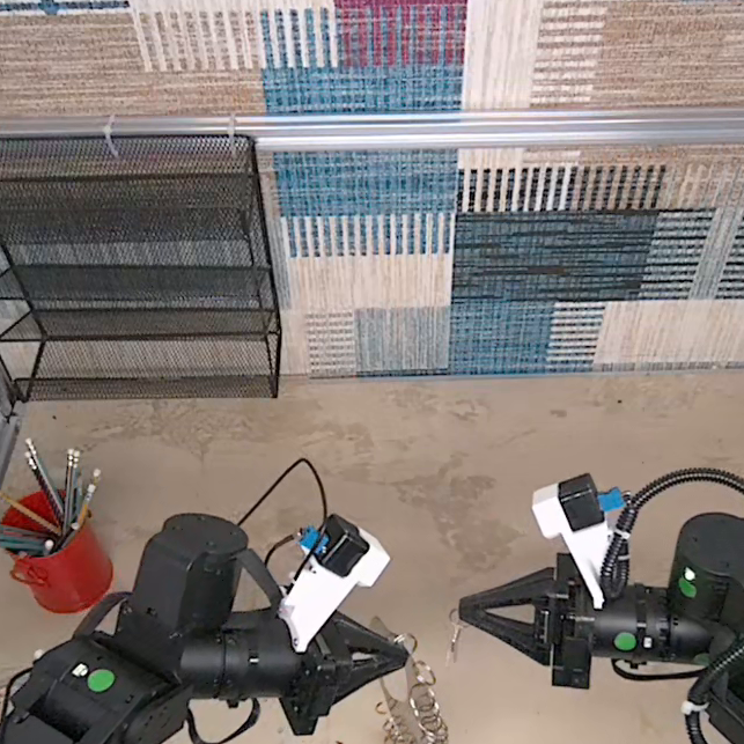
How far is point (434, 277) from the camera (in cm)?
114.4
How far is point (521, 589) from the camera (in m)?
0.68
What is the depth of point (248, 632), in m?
0.61
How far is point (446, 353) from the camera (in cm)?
124.5
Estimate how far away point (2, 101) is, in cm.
93.4
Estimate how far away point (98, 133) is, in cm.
93.3
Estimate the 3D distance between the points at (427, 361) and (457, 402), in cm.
8.6
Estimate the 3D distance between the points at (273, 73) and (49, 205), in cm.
32.3
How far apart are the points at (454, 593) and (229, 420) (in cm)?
39.6
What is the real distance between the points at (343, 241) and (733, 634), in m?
0.70
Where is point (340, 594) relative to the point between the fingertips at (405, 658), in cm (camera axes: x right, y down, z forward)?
-4.7, -6.1, -7.2
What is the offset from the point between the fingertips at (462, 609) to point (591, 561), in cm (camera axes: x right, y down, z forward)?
9.3, -4.2, -4.5
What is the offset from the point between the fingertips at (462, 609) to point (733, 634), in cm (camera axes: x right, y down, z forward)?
17.7, 0.2, -9.6
